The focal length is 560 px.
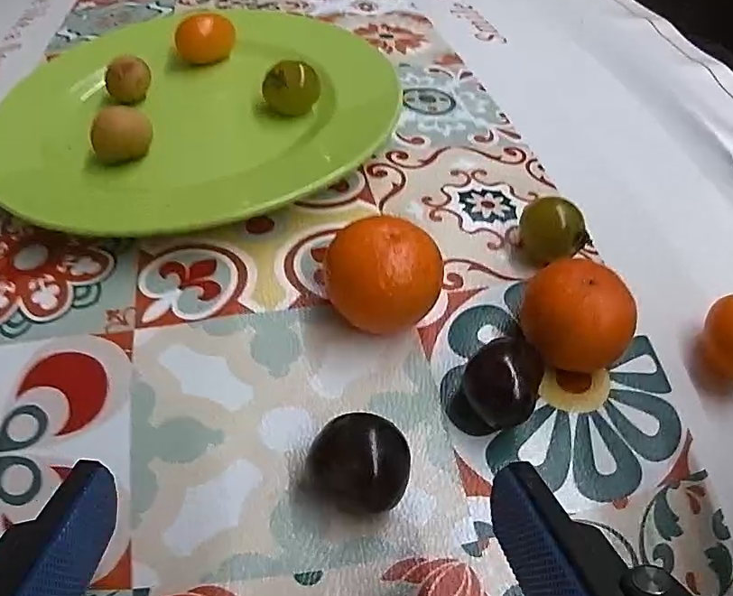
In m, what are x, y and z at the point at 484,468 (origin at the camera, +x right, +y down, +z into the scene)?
(0.037, 0.051, 0.162)

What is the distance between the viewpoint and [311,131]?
255 mm

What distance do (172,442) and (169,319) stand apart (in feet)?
0.161

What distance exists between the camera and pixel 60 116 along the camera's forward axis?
0.839 ft

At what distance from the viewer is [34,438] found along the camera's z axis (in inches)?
6.01

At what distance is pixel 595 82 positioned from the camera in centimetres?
34.4

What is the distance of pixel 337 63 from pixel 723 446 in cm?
26.3

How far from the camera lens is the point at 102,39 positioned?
0.299 m

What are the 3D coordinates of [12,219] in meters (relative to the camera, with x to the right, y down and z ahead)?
(-0.162, -0.038, 0.217)

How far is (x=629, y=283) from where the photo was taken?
0.219 metres

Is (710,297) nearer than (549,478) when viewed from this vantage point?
No

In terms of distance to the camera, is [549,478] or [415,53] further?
[415,53]

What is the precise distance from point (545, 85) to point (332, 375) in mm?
256

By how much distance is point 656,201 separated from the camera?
26.1 centimetres

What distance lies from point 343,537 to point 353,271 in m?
0.079

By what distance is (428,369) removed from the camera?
0.603 feet

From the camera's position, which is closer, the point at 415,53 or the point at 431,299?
the point at 431,299

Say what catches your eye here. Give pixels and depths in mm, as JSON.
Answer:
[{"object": "patterned runner", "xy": [221, 429], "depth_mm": 163}, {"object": "green plate", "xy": [190, 175], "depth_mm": 233}]
